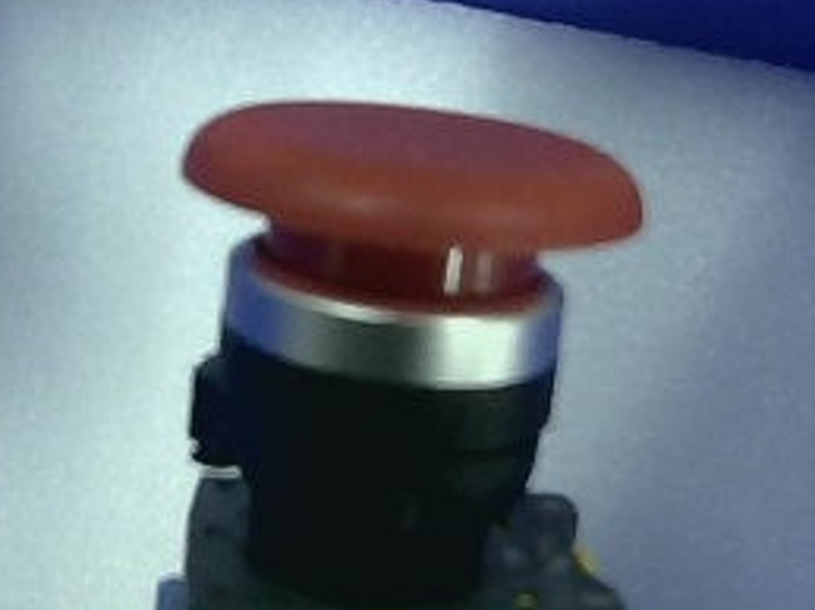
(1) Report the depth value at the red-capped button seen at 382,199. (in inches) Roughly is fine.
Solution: 5 inches, roughly.
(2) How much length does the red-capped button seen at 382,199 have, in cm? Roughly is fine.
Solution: around 4 centimeters
